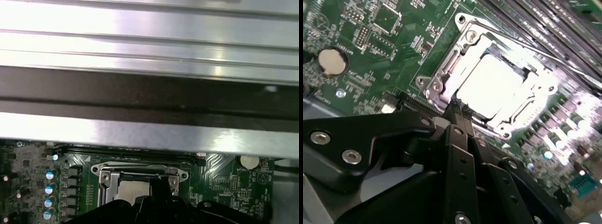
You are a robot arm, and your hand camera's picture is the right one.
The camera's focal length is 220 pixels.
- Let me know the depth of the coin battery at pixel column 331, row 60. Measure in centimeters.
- 16.6 centimeters.
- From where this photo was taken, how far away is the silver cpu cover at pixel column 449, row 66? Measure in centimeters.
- 16.8 centimeters.
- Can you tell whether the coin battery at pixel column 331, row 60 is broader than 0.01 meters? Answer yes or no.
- Yes.
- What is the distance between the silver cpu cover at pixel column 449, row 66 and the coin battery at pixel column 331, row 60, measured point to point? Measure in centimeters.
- 9.1 centimeters.
